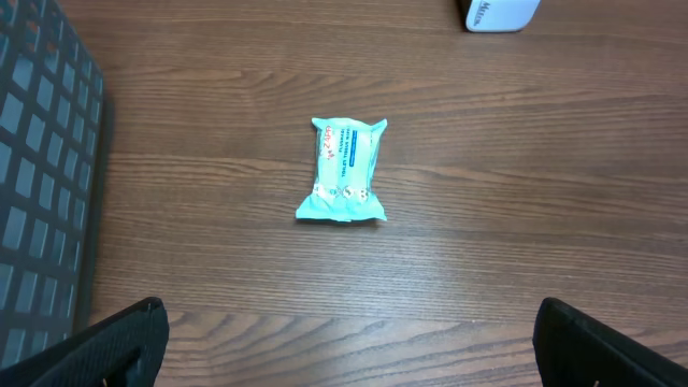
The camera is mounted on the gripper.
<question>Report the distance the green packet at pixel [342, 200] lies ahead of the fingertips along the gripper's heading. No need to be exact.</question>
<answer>The green packet at pixel [342, 200] is 9 in ahead.</answer>
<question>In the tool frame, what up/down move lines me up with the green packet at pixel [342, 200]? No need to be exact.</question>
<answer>In the tool frame, the vertical correction needed to align with the green packet at pixel [342, 200] is 3 in down.</answer>
